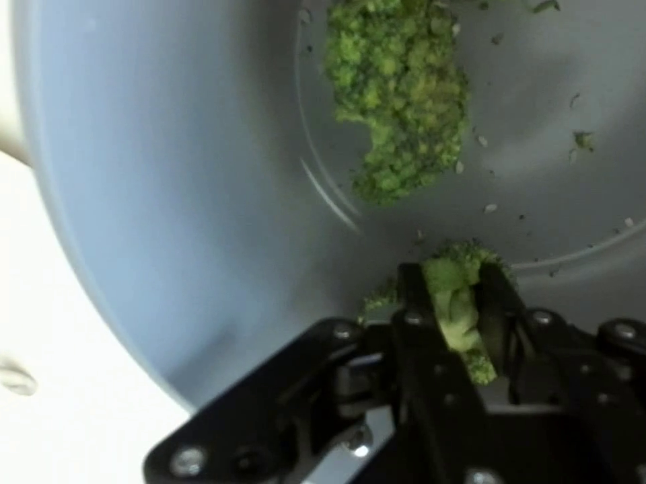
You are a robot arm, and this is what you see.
From the look of it, the point at x=136, y=60 is 9.8 centimeters from the camera.
Along the camera's viewing axis, the point at x=553, y=320 is 12.3 centimeters out.
The camera sees the point at x=79, y=448 at a depth of 37.0 centimeters.
distance from the point at x=226, y=343 to the point at x=311, y=261 is roughly 5.7 centimeters
Along the camera's viewing axis, the point at x=245, y=308 is 15.2 centimeters out.
